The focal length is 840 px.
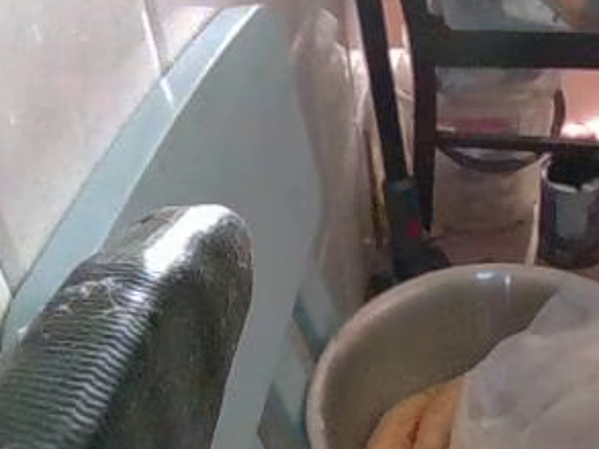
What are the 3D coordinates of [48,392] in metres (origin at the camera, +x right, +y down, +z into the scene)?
(-0.018, 0.012, 0.066)

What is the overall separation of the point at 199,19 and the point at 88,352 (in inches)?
19.35

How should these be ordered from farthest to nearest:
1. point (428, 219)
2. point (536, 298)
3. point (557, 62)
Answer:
point (428, 219)
point (557, 62)
point (536, 298)

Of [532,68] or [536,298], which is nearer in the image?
[536,298]

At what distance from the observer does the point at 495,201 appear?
1177mm

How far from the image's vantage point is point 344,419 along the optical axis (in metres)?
0.640

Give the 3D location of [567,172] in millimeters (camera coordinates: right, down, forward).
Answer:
(379, -74, 1145)

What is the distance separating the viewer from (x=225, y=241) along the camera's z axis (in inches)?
3.85

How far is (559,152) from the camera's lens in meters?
1.046

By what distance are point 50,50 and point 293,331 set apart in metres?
0.293

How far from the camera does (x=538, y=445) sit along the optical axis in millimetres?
551

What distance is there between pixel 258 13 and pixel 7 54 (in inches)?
10.24

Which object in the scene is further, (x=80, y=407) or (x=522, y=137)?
(x=522, y=137)

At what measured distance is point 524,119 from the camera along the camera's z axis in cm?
108.5

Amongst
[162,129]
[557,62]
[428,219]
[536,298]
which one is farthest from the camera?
[428,219]

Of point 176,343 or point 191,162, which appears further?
point 191,162

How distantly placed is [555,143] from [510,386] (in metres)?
0.500

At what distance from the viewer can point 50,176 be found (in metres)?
0.372

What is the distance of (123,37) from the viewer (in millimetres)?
443

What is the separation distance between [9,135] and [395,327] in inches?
15.75

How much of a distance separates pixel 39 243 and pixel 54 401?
308 millimetres

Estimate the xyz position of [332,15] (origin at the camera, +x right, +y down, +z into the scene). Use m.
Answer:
(0.036, -0.223, 0.892)

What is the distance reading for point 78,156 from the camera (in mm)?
395
